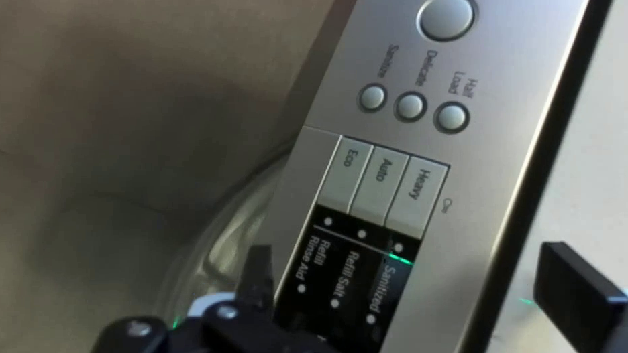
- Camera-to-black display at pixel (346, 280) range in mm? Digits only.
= 187
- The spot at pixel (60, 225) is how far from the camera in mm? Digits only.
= 794
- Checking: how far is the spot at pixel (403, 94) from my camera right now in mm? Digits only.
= 200
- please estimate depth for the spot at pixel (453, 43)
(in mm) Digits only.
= 199
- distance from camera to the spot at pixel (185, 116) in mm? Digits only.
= 855
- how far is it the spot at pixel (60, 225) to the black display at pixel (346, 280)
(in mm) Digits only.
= 741
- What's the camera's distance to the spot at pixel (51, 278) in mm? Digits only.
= 796
